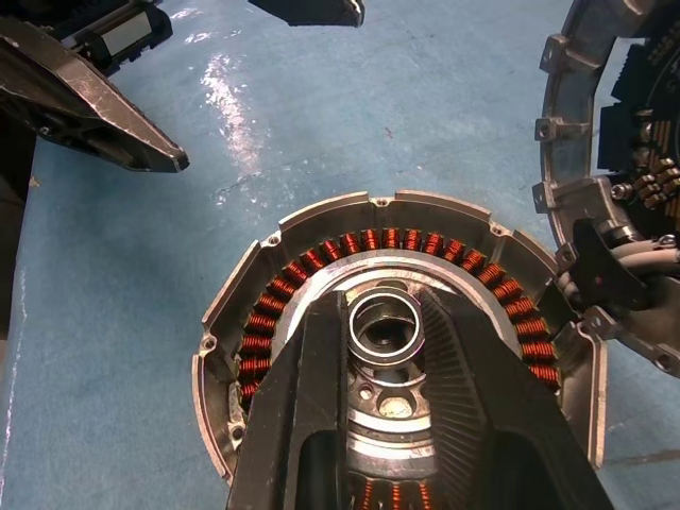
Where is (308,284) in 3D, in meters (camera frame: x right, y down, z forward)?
(-0.007, 0.009, 0.119)

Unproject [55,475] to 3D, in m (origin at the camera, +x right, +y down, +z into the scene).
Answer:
(-0.080, 0.065, 0.121)

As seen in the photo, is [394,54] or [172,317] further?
[394,54]

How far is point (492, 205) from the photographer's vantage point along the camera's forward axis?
0.166 m

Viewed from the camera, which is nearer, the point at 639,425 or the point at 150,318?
the point at 639,425

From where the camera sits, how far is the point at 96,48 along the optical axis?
0.137 meters

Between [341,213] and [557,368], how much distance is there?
72mm

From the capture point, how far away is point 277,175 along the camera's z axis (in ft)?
0.617

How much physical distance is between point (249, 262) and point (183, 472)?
6.3 centimetres

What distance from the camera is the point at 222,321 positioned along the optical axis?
0.364 feet

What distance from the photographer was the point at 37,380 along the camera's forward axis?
0.455 ft

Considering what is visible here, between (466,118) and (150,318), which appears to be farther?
(466,118)

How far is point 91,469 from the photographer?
0.121 m

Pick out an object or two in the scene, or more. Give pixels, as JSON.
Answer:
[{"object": "small silver hub ring", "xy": [386, 324]}]

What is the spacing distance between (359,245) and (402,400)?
50 millimetres

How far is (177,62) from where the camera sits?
25.5cm

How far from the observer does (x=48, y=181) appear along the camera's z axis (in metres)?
0.199

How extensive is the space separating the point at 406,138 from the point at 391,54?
7.4 centimetres
